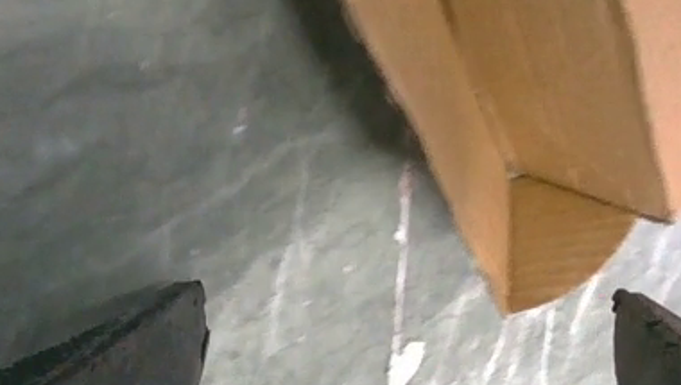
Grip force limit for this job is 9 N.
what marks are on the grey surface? It has whitish streaks and scuffs running across it.
Tell me how far into the scene pixel [15, 233] sits, measured from the camera. Measure in inches. 5.3 inches
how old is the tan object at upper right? The photo doesn't show its age, so I can't tell.
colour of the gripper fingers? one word Black
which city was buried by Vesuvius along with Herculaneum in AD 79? Pompeii
What's the distance to the spot at [542, 11] from the camera position? Measure in inches. 6.3 inches
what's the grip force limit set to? 9 N
